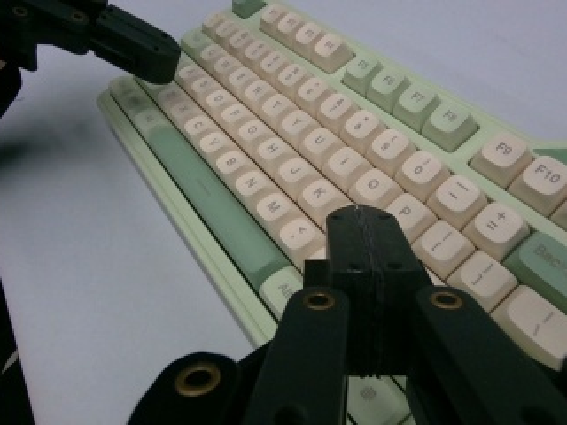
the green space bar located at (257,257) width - 1.7 cm
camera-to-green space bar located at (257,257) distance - 15.9 cm
